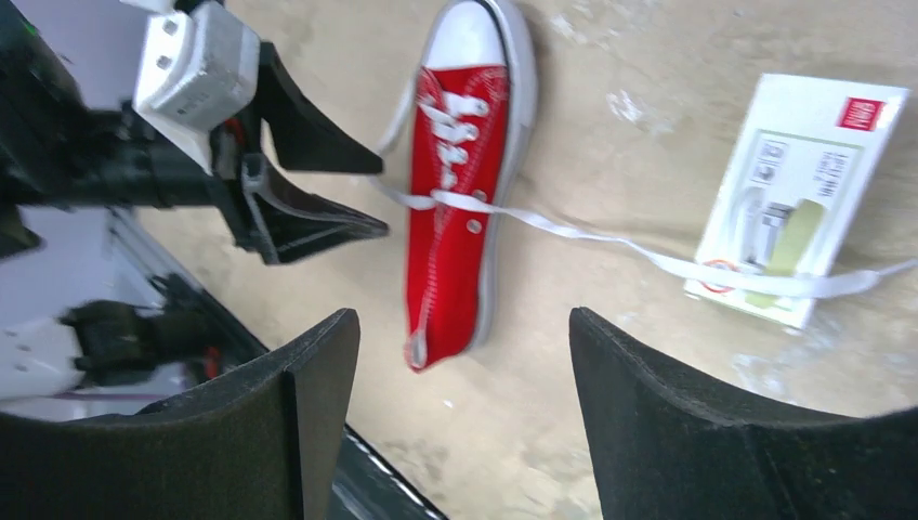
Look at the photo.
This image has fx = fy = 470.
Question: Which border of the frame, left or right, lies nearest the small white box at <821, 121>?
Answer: right

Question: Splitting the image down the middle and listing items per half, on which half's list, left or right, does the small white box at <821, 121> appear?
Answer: right

